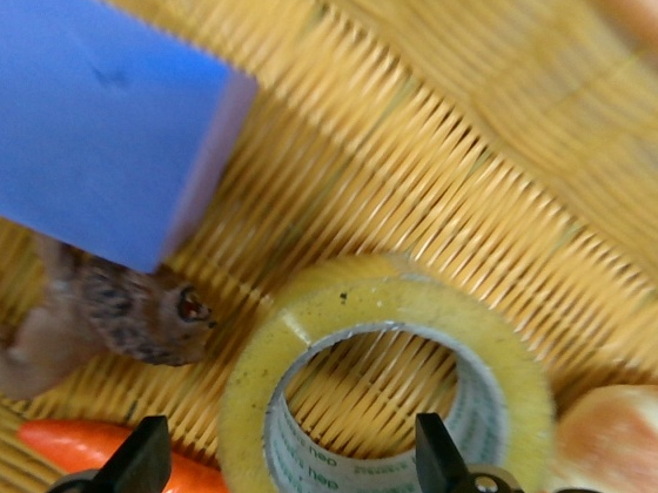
Starting at the croissant at <632, 445> and applying the offset to the tape at <297, 326> twice, on which side of the tape at <297, 326> do you land, right or left?
Answer: left
Claim one: the croissant at <632, 445> sits left of the tape at <297, 326>. Claim two: the croissant at <632, 445> sits right of the tape at <297, 326>. Which claim is true, the first claim or the second claim?
Answer: the second claim
